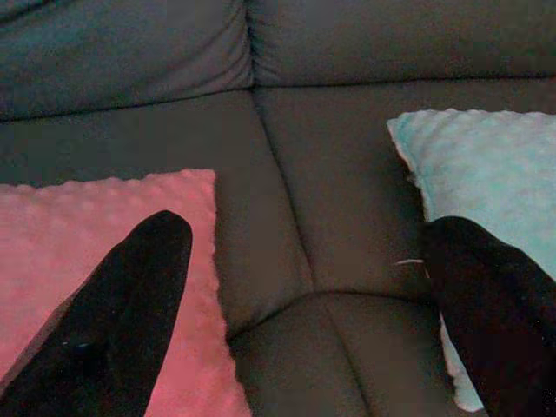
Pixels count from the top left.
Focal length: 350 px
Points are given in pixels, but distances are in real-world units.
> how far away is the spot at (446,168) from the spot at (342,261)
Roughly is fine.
5 inches
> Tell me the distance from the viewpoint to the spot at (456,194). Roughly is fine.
11 inches
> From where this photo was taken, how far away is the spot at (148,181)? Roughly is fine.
11 inches
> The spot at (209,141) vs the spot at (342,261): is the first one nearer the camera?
No
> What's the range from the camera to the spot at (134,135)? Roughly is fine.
14 inches
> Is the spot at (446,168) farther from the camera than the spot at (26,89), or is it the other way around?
The spot at (26,89)
